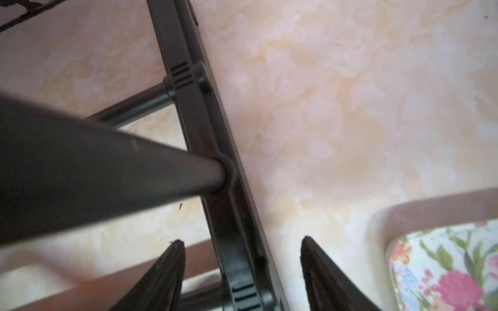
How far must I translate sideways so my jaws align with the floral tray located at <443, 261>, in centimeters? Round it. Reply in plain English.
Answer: The off-center distance of the floral tray located at <443, 261> from the gripper centerline is 15 centimeters to the right.
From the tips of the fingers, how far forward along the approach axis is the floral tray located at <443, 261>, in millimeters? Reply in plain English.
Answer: To be level with the floral tray located at <443, 261>, the gripper must still advance 19 millimeters.
